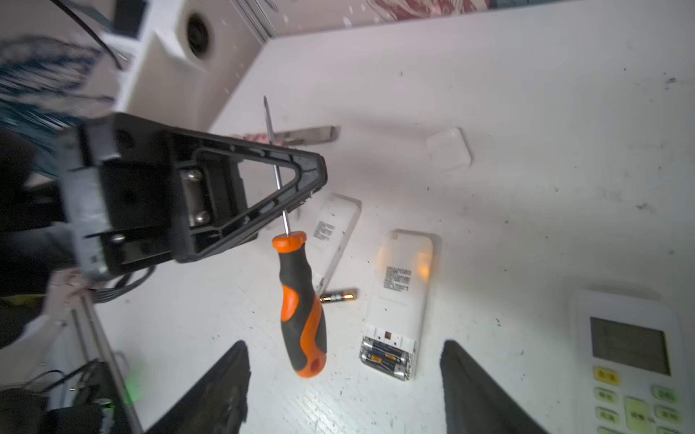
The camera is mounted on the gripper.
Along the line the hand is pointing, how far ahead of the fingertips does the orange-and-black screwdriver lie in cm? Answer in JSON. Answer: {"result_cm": 3.9}
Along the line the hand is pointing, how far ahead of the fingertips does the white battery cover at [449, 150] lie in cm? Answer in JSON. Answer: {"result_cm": 22.7}
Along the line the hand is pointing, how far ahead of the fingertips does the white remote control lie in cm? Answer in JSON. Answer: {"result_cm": 11.5}
